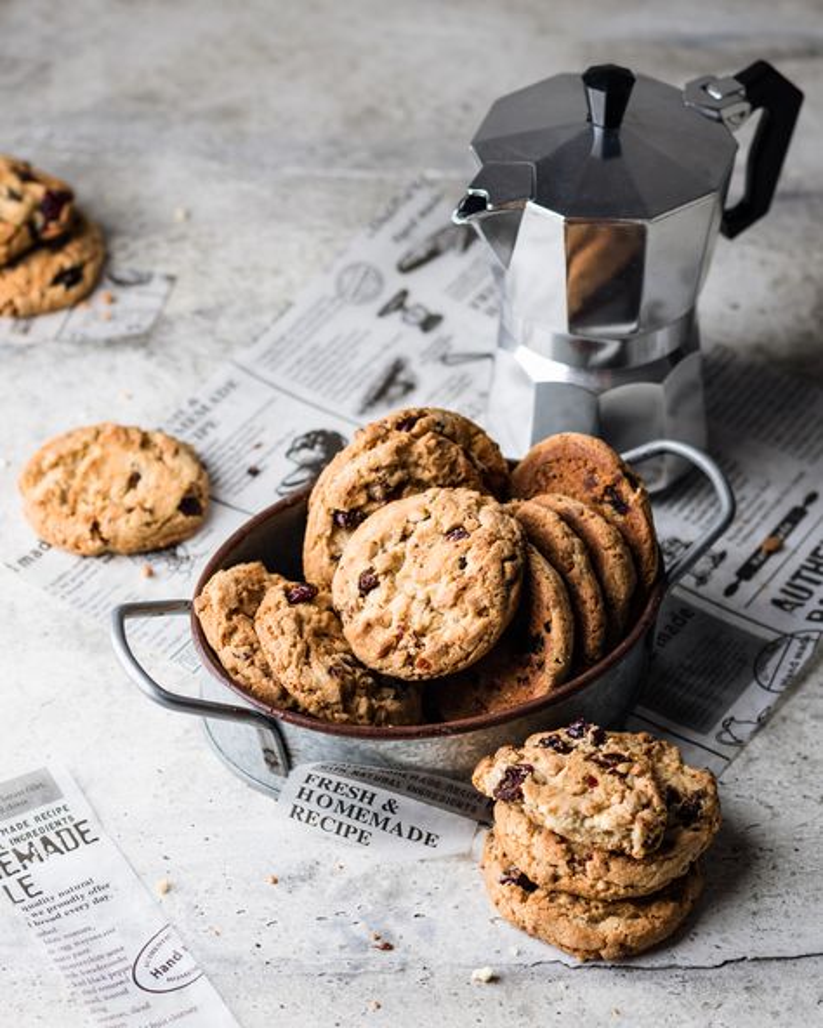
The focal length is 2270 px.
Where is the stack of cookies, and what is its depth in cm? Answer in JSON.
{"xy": [440, 575], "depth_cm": 80.8}
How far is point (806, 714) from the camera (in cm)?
90.5
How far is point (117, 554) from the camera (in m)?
0.980
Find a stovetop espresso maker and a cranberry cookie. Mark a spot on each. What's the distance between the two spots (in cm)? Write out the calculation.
Stovetop espresso maker: pixel (613, 242), depth ≈ 89.7 cm
Cranberry cookie: pixel (429, 582), depth ≈ 80.8 cm
Offset in the image plane ≈ 15.1 cm
Depth offset = 89.7 - 80.8 = 8.9 cm
Distance = √(offset in the image plane² + depth offset²) = √(15.1² + 8.9²) = 17.5 cm
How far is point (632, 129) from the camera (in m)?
0.912
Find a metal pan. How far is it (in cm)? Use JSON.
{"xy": [403, 742], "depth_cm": 80.8}
